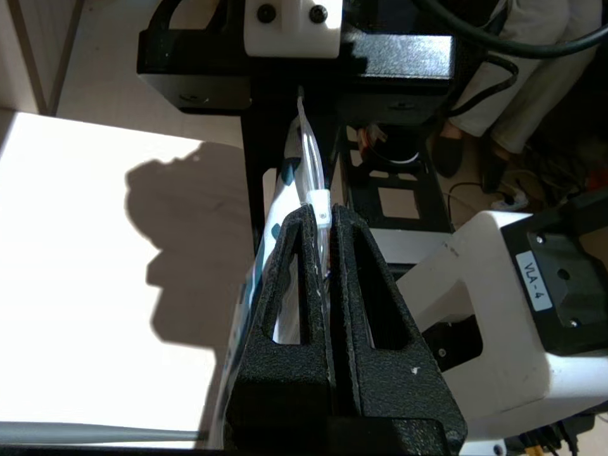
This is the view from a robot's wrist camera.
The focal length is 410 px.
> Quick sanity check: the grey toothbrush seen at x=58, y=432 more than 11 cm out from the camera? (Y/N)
Y
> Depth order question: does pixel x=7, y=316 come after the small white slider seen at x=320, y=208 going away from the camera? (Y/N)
Y
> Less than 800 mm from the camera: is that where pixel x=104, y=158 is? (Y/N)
Y
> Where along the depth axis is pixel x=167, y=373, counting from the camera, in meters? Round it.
0.26 m
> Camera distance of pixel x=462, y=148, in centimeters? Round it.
174 cm
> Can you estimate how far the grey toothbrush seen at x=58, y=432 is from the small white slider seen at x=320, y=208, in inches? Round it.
8 in
